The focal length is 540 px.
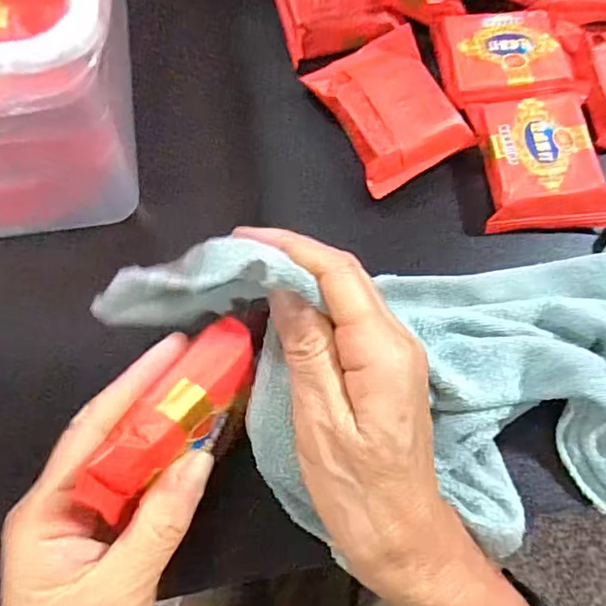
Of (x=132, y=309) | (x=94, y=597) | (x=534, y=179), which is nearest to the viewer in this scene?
(x=94, y=597)

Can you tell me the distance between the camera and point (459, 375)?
10.23 inches

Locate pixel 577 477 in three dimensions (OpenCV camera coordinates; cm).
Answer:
(13.1, 8.3, 25.6)

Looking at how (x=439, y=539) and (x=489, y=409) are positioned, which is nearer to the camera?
(x=439, y=539)

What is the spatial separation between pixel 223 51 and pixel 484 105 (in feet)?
0.52

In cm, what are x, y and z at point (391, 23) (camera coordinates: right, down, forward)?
(5.4, -17.1, 32.9)

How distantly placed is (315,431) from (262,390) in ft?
0.11

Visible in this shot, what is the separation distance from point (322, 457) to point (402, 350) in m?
0.05

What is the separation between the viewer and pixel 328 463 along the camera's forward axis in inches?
7.69

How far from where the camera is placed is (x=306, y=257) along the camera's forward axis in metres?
0.21

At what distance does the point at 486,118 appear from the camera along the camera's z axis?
1.008ft

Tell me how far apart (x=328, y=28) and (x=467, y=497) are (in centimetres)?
27.6

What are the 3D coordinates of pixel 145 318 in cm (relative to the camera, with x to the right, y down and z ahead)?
(-6.9, 0.7, 23.7)

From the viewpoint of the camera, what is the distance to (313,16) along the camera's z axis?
32.8 cm

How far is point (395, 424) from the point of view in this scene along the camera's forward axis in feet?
0.64

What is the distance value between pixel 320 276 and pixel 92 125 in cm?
11.9

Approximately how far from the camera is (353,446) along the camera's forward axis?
0.19 m

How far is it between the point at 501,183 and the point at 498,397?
0.387 feet

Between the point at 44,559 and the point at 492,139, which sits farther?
the point at 492,139

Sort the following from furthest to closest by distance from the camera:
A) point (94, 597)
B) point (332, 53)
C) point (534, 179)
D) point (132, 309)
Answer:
point (332, 53) → point (534, 179) → point (132, 309) → point (94, 597)

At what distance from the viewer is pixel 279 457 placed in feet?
0.72

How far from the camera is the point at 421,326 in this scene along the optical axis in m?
0.27

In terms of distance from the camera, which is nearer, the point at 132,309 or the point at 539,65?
the point at 132,309
